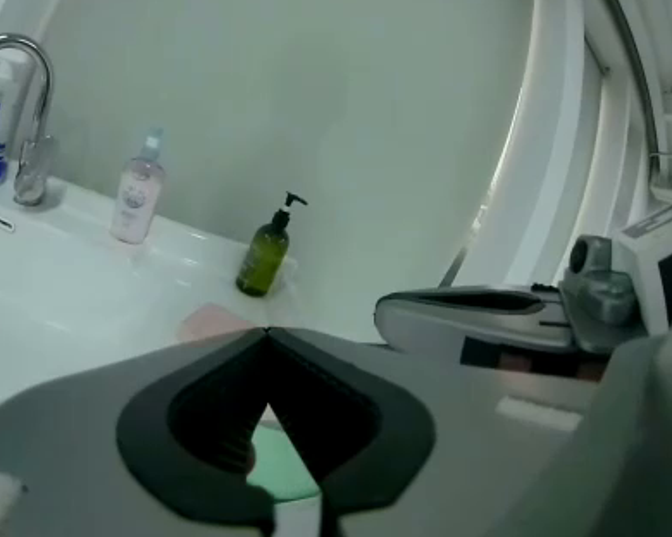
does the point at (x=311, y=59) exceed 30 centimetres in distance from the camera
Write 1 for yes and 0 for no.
1
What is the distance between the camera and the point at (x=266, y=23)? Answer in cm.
43.2 centimetres.
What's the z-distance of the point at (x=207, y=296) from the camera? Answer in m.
0.371 metres.
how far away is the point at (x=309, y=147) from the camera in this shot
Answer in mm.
625 millimetres.
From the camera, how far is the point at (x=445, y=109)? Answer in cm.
76.2 centimetres.
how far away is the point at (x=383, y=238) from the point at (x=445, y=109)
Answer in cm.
48.0 centimetres.
